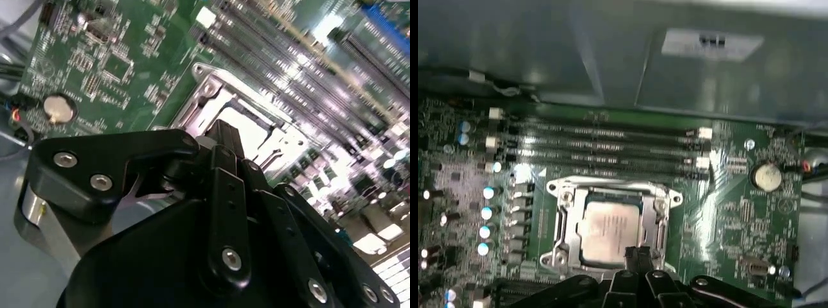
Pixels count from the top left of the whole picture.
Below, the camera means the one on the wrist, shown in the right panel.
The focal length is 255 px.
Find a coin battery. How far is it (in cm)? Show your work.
Position in the image: (767, 175)
Endpoints: (756, 166), (777, 187)
Size in pixels = sqrt((777 - 756)**2 + (187 - 166)**2) = 30 px
True size ~ 2.2 cm
Distance = focal length * true size / size in pixels = 255 * 2.2 / 30 = 18.7 cm
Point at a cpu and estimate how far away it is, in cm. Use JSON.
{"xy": [608, 228], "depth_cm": 18.6}
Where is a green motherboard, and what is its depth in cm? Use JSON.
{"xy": [732, 212], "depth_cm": 19.5}
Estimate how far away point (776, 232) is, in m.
0.195
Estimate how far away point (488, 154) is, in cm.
17.7
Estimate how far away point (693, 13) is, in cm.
7.0
